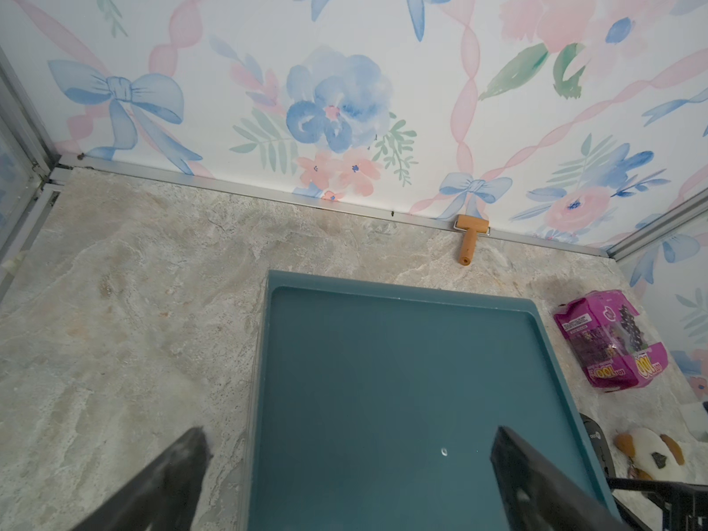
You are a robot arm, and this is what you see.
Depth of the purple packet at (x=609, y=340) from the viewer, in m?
0.490 meters
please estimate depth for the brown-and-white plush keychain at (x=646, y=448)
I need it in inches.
17.7 inches
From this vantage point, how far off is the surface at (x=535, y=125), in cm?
48.3 centimeters
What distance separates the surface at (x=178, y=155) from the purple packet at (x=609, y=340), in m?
0.739 meters
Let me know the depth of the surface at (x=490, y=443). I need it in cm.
16.6 centimeters
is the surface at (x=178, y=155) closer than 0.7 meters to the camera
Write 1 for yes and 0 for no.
1
